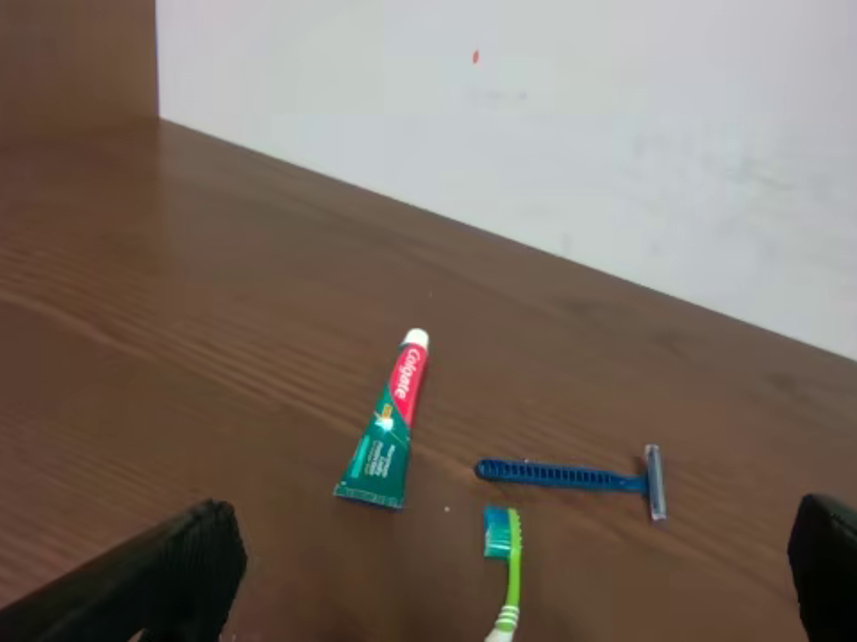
Q: To help someone find the toothpaste tube, should I tell them to look right of the blue ribbed handle in the image?
A: no
Q: To carry something from the toothpaste tube over to the blue ribbed handle, which direction in the camera image does the arm travel, left or right?
A: right
